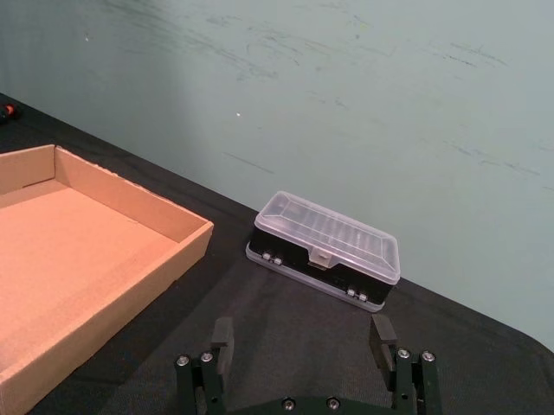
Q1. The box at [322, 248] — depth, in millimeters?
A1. It's about 342 millimeters away.

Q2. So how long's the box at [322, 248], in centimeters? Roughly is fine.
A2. That's around 15 centimeters.

